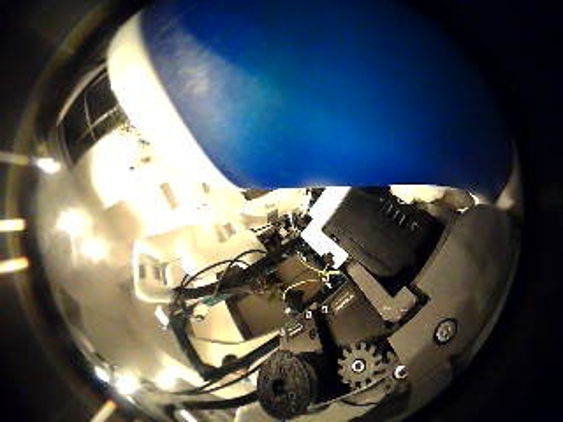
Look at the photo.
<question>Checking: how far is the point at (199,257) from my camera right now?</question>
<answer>0.256 meters.</answer>
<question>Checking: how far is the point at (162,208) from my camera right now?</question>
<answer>2.170 meters.</answer>
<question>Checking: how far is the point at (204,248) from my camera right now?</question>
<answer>0.274 meters.</answer>
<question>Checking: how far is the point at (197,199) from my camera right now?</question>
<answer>2.665 meters.</answer>
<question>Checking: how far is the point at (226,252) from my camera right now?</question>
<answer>0.286 meters.</answer>
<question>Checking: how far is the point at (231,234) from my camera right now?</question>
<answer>0.322 meters.</answer>
